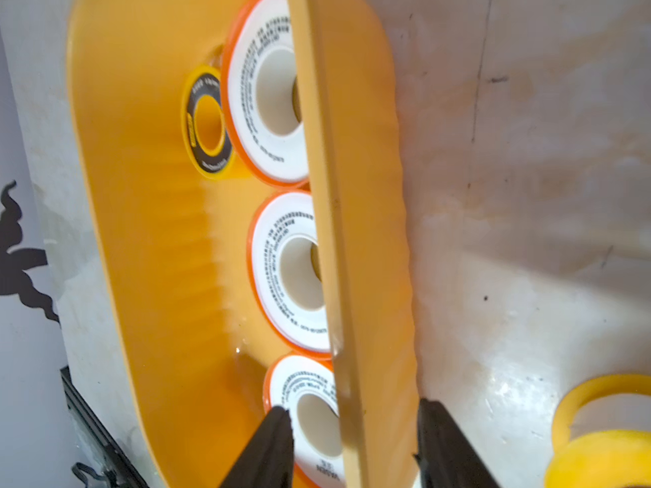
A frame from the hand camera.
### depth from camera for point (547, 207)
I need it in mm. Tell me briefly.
From where the picture was taken, point (547, 207) is about 106 millimetres away.

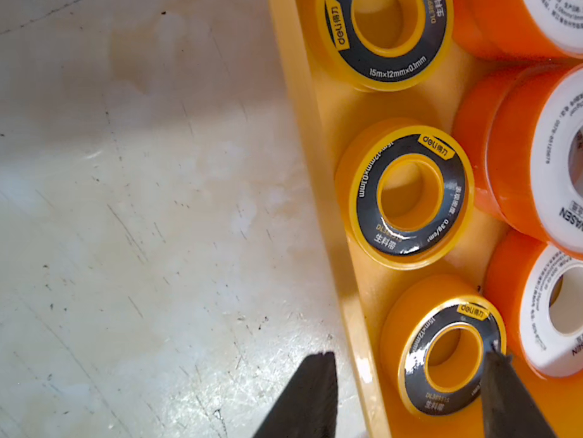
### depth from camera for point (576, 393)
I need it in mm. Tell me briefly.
From where the picture was taken, point (576, 393) is about 186 millimetres away.

